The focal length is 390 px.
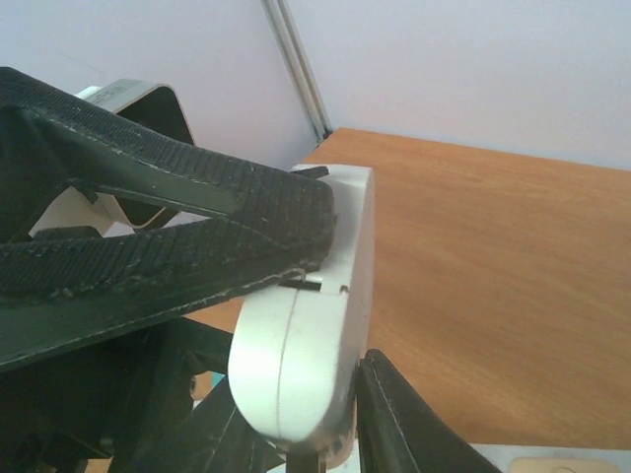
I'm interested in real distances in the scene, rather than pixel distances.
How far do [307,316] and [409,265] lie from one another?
41.5 cm

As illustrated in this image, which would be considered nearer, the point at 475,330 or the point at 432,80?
the point at 475,330

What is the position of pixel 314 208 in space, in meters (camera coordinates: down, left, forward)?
(-0.004, 0.000, 0.064)

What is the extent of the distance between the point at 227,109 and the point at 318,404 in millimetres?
628

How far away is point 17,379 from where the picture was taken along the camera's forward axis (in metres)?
0.088

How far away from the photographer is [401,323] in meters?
0.411

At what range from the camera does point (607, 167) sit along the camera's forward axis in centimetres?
46.4

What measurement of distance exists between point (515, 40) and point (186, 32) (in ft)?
1.410

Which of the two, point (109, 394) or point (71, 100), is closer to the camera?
point (71, 100)

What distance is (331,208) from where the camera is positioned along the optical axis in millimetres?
66

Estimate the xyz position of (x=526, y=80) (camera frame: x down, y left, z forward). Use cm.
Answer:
(-18.3, -25.5, 45.7)

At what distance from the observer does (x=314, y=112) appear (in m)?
0.748

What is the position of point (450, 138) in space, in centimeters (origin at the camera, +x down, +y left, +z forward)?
(-14.6, -21.1, 59.3)

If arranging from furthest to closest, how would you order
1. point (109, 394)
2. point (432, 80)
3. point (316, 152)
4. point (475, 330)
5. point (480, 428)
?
point (316, 152), point (432, 80), point (475, 330), point (480, 428), point (109, 394)

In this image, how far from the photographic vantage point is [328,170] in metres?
0.083

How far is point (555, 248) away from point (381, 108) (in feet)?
1.173

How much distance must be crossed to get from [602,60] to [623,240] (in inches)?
7.32

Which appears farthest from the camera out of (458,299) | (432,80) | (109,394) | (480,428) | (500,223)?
(432,80)

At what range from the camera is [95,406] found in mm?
112

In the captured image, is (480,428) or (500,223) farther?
(500,223)

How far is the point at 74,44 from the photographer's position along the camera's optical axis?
0.460 m

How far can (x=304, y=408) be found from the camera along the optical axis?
0.201 feet
